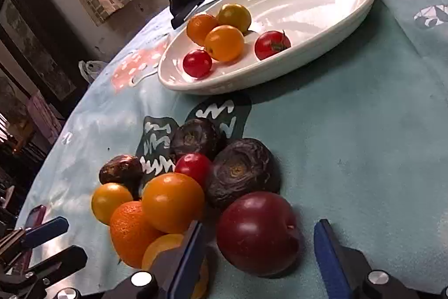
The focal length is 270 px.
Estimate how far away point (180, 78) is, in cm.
27.3
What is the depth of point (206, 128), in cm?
19.6
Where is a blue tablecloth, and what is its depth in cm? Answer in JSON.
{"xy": [418, 152], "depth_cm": 12.3}
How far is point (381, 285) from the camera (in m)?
0.070
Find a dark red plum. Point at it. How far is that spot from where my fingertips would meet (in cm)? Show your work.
Where the fingertips would meet: pixel (263, 232), depth ≈ 12.9 cm
Dark red plum: pixel (258, 232), depth ≈ 10.7 cm
Forward = object depth - fingertip depth = 10.7 - 12.9 = -2.2 cm
Right of the fingertips ≈ -0.2 cm
Down from the fingertips ≈ -0.6 cm
Total distance = √(forward² + right² + down²) = √((-2.2)² + (-0.2)² + (-0.6)²) = 2.3 cm
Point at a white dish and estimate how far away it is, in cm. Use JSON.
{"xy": [322, 3], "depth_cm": 26.2}
